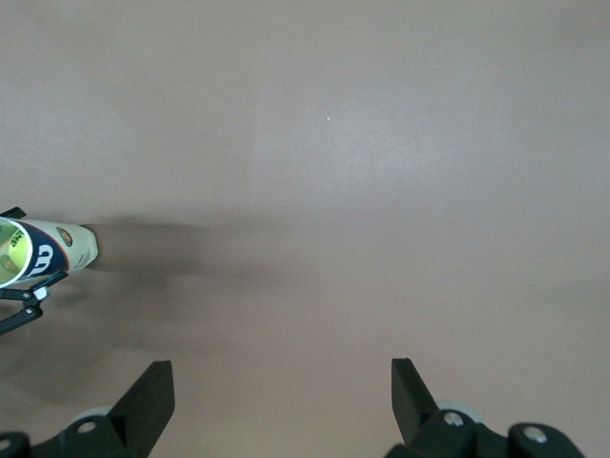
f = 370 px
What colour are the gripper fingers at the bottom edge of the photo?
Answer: Black
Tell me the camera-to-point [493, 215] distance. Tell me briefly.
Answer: Estimated at 58.2cm.
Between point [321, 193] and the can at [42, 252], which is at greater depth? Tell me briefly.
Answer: point [321, 193]
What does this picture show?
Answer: A black gripper holds a printed cylindrical container with a yellow-green ball inside at the left edge, above a plain beige-grey surface, with two more black gripper fingers at the bottom.
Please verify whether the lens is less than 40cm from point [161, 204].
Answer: no
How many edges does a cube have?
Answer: A cube has twelve edges.
